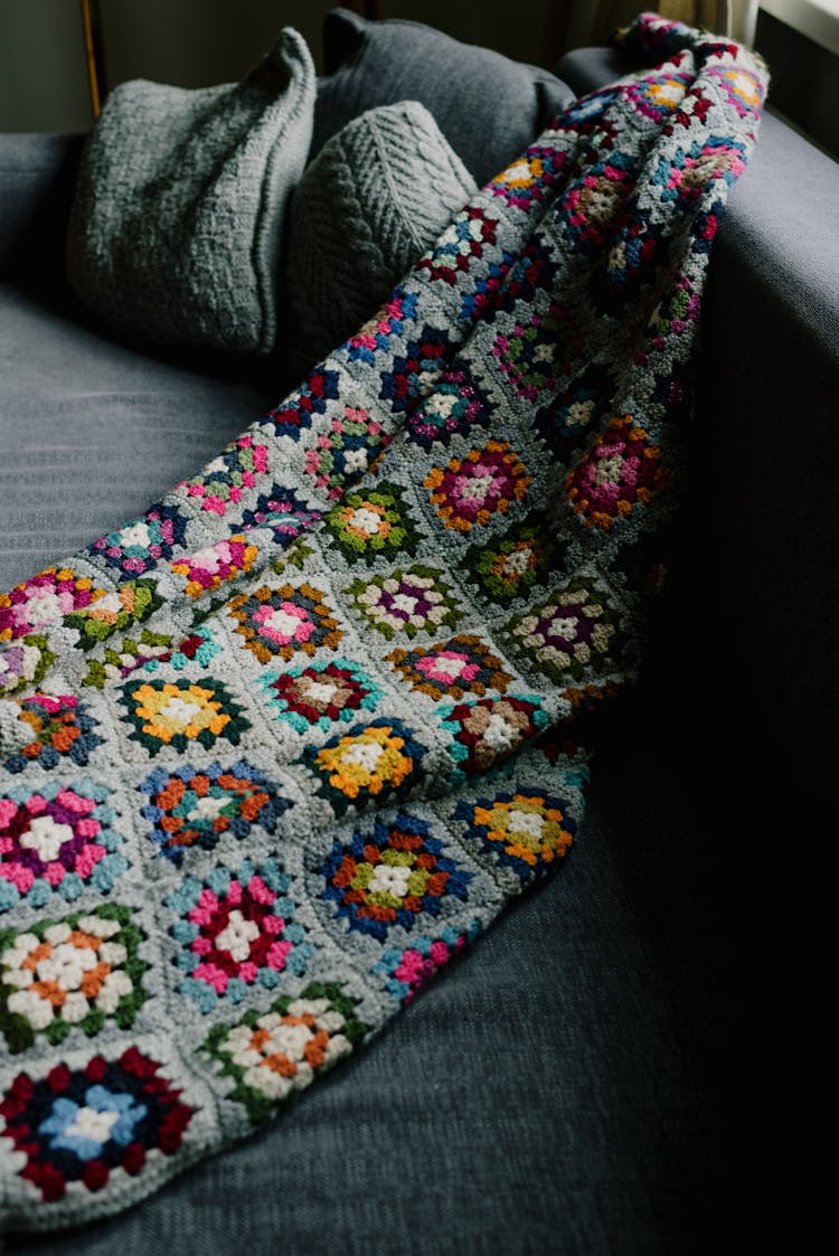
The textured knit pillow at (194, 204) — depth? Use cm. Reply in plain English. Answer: From where the picture was taken, the textured knit pillow at (194, 204) is about 244.2 centimetres away.
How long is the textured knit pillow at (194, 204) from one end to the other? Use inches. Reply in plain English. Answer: In real life, the textured knit pillow at (194, 204) is about 19.7 inches long.
